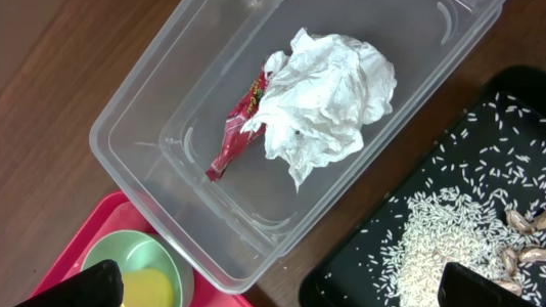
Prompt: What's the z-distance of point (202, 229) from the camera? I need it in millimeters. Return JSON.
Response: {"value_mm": 352}

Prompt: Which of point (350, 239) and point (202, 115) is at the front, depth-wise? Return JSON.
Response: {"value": "point (350, 239)"}

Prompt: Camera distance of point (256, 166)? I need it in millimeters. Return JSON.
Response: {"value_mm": 340}

